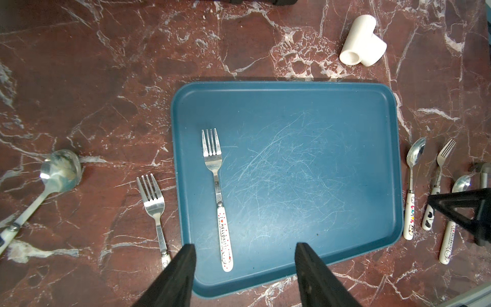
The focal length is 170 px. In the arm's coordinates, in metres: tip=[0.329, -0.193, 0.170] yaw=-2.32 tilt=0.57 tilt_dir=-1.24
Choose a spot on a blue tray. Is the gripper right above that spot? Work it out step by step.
Blue tray: pixel (309, 174)
Spot straight below the gripper: (215, 197)
Error right in the picture ≈ 0.147 m
Error up in the picture ≈ 0.024 m
Picture right, in the arm's axes = (cos(yaw), sin(yaw)) = (cos(-2.32), sin(-2.32)) = (-0.681, -0.732)
Picture up, in the arm's axes = (-sin(yaw), cos(yaw)) = (0.732, -0.681)
Move = error right × picture right + error up × picture up = 0.147 × (-0.681, -0.732) + 0.024 × (0.732, -0.681) = (-0.083, -0.124) m
Target = tip + move = (0.329, -0.193) + (-0.083, -0.124) = (0.246, -0.317) m
Length of the move = √((-0.083)² + (-0.124)²) = 0.149 m
Lined up (within 0.02 m)? 0.149 ≥ 0.02, so no
